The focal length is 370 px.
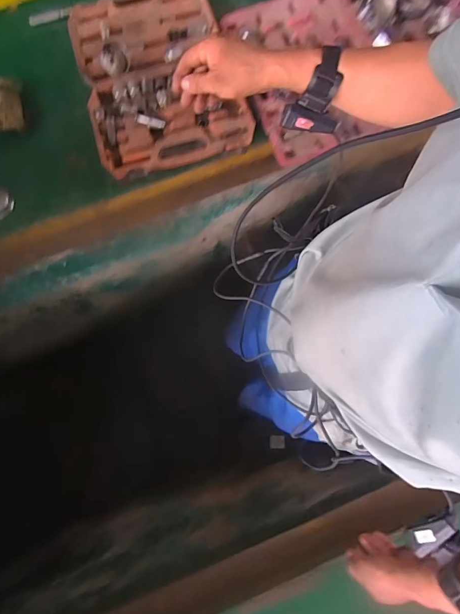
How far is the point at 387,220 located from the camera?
0.33 meters

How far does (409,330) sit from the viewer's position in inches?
11.83

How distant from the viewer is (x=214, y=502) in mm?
1236

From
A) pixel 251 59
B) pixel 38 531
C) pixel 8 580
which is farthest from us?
pixel 38 531

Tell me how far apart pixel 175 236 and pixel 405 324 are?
2.927 feet

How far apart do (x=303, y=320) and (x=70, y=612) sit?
913 millimetres

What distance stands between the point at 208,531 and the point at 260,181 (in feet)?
3.12

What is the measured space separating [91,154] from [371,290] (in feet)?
2.99

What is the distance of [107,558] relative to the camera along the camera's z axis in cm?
112.1

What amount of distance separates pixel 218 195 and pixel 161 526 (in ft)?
3.44

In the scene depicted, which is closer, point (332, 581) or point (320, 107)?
point (320, 107)

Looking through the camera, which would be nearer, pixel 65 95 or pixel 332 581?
pixel 332 581

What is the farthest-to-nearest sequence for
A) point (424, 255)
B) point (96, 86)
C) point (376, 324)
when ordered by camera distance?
point (96, 86)
point (376, 324)
point (424, 255)

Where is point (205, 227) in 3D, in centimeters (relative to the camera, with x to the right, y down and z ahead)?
(-8.0, -25.3, 114.0)

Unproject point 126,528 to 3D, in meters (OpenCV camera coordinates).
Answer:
(-0.370, 0.779, 1.318)

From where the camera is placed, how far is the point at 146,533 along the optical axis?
3.963 feet

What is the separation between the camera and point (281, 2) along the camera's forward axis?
989 mm

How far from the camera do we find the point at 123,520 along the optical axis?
1424mm

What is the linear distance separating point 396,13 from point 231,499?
4.818 feet

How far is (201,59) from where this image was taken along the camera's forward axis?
1.486ft

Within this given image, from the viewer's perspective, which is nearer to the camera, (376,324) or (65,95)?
(376,324)

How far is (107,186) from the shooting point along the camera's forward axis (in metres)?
0.96

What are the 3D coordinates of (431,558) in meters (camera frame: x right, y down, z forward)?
(0.246, 0.306, 0.486)
